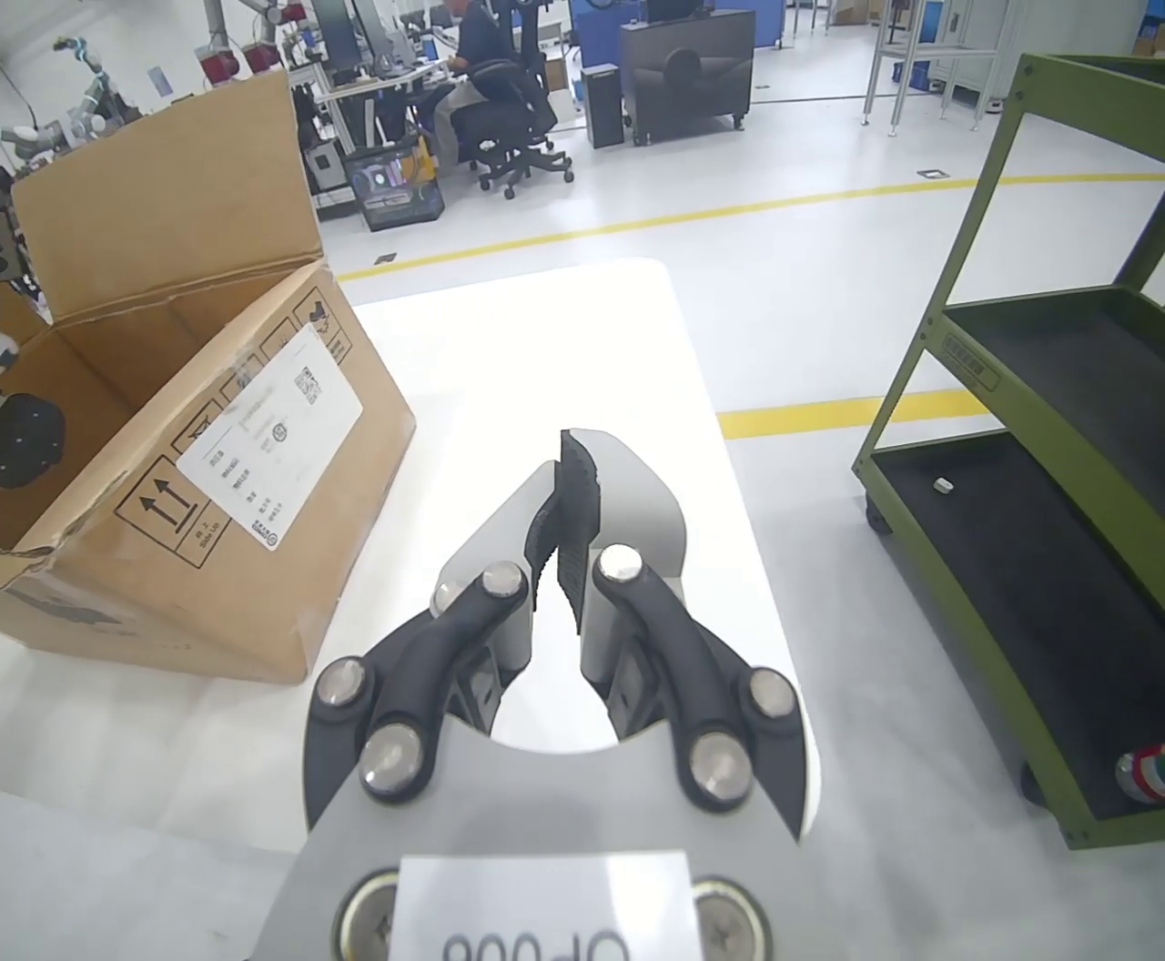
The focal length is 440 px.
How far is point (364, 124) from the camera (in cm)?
251.2
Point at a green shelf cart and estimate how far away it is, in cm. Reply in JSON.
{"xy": [1000, 363], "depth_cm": 51.1}
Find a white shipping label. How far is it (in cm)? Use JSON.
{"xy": [268, 408], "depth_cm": 24.8}
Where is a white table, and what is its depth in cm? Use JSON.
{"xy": [563, 363], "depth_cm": 43.8}
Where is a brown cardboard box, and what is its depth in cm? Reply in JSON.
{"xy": [227, 473], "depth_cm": 22.0}
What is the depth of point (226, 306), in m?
0.321
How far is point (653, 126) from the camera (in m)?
2.884
